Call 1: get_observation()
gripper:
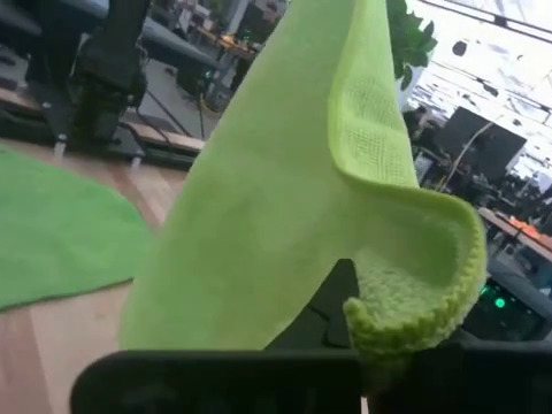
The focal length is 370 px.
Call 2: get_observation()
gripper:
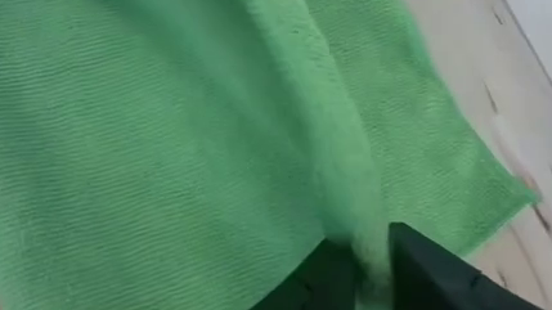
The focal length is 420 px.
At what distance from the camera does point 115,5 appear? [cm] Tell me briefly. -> Looks like 18.1 cm.
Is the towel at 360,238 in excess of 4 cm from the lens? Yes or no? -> Yes.
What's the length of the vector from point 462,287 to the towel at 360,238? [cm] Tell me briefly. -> Around 2.8 cm.
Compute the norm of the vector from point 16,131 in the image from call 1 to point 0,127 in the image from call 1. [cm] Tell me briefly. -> About 1.6 cm, straight-line.
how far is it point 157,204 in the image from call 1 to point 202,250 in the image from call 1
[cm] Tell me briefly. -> About 38.1 cm.
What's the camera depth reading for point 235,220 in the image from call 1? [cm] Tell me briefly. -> 18.3 cm, roughly.
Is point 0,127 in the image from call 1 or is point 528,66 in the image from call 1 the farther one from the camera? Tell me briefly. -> Farther: point 528,66 in the image from call 1
